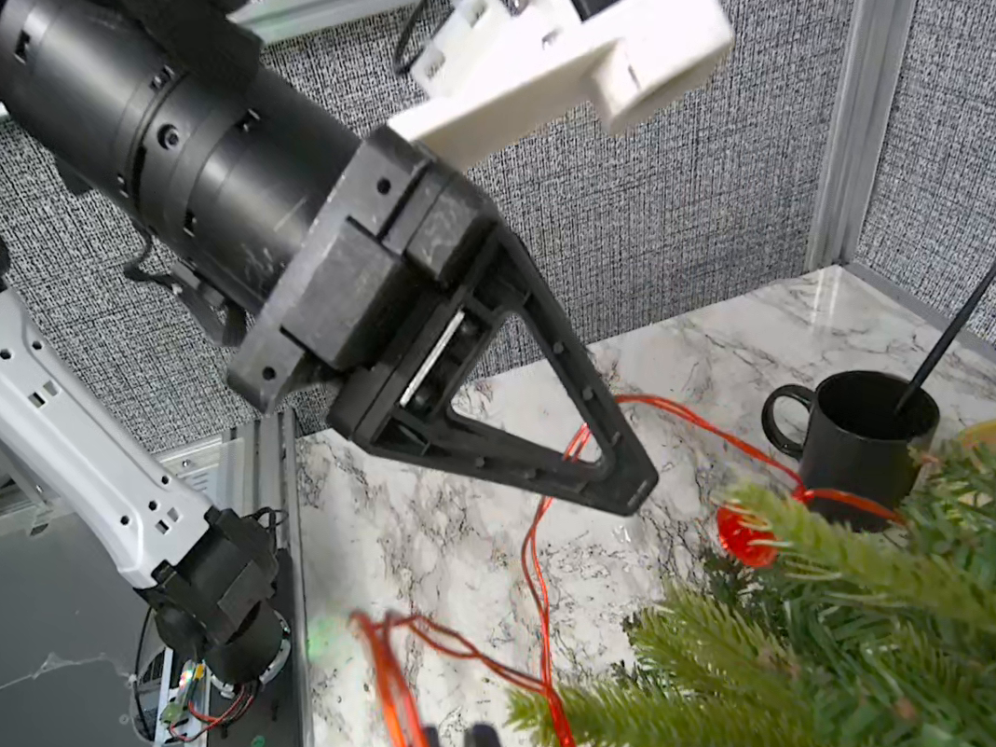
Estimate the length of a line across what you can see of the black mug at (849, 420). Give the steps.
Physical span ≈ 9.6 cm
Edges: (833, 488), (861, 370)
Span in pixels = √((861 − 833)² + (488 − 370)²) = 121 px
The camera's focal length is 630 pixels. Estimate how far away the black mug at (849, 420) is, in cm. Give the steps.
Distance from the camera = focal length × physical span ÷ span in pixels = 630 × 9.6 ÷ 121 = 50.0 cm
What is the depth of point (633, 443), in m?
0.174
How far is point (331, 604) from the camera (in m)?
0.579
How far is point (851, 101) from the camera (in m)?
0.728
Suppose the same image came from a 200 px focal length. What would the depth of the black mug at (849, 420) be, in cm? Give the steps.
Distance from the camera = focal length × physical span ÷ span in pixels = 200 × 9.6 ÷ 121 = 15.9 cm
